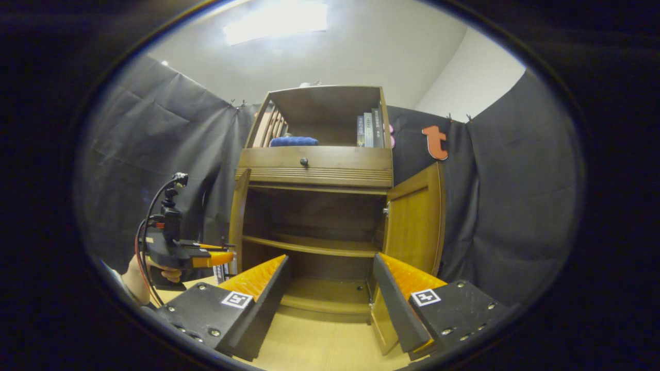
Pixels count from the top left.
Looking at pixel column 256, row 201 and pixel column 298, row 302, what sits nearer the lens is pixel column 298, row 302.
Checking pixel column 409, row 268 against pixel column 352, row 295, the farther from the camera turns out to be pixel column 352, row 295.
Of pixel column 334, row 64 and pixel column 269, row 220, the one with the larger depth is pixel column 334, row 64.
The depth of pixel column 377, row 149 is 500 millimeters.
The 3D distance between pixel column 352, row 295 and pixel column 409, row 268 comes to 633 millimeters.
Between pixel column 334, row 64 and pixel column 269, row 220, the distance is 2329 millimeters.
